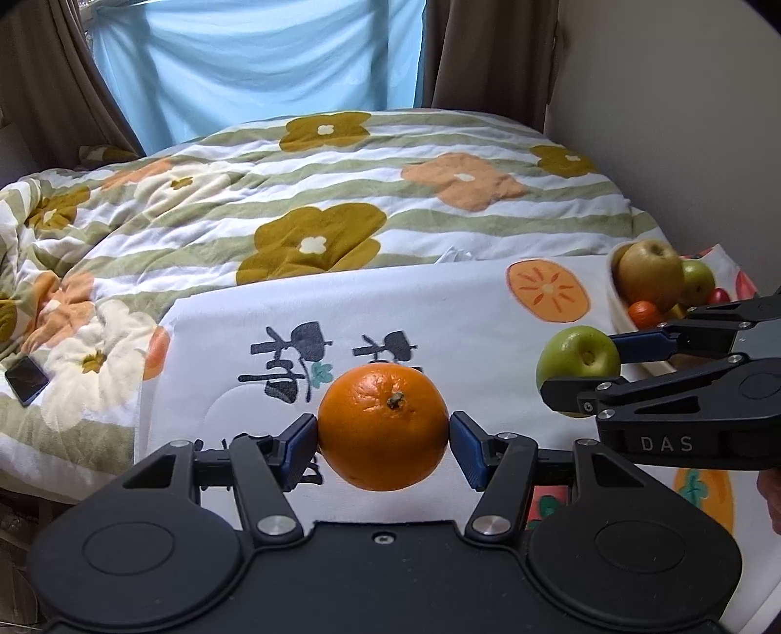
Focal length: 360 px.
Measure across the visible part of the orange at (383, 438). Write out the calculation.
Real size ≈ 5.4 cm
Edge pixels: (383, 363), (383, 490)
Apparent size = 490 - 363 = 127 px
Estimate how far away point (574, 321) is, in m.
0.290
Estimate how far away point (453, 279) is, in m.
0.317
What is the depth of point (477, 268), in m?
0.328
